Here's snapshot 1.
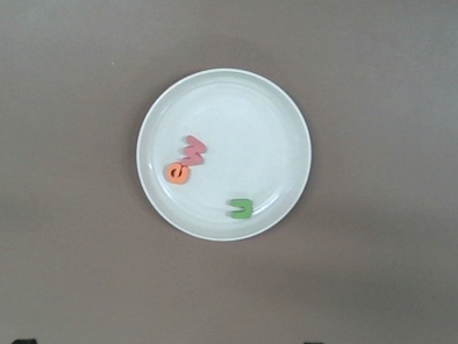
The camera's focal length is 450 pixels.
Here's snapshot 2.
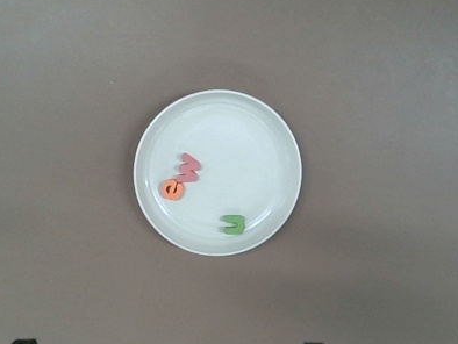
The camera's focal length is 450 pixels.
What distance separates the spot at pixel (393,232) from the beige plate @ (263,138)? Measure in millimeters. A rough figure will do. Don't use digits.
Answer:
Two hundred seven millimetres.
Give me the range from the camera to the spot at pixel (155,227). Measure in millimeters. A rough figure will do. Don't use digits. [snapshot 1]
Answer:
Five hundred fifty-two millimetres.
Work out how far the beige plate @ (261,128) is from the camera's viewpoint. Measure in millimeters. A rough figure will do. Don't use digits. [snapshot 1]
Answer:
Five hundred twenty-five millimetres.
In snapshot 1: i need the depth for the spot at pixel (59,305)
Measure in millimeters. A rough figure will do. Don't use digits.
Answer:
Five hundred seventy-one millimetres.
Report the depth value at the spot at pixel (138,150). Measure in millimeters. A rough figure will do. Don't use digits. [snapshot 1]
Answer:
Five hundred five millimetres.
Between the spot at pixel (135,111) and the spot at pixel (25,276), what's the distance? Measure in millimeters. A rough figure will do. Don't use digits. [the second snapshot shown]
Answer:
Two hundred fifty-seven millimetres.
